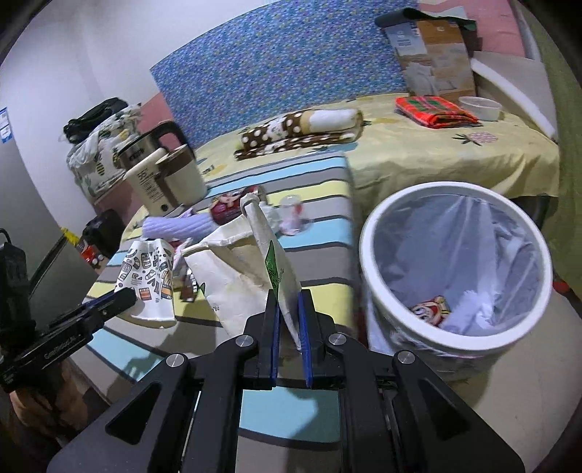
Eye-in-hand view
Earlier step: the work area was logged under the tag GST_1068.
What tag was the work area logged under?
The work area was logged under GST_1068.
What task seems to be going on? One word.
Tidying
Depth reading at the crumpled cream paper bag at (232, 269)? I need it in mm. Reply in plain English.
The depth is 127 mm.
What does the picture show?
A gripper holds a crumpled whitish wrapper over a cluttered striped table, with a lined white bin to the right and a bed behind.
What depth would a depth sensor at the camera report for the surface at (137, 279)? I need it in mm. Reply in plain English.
I'd estimate 177 mm.
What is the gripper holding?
A crumpled whitish paper or wrapper
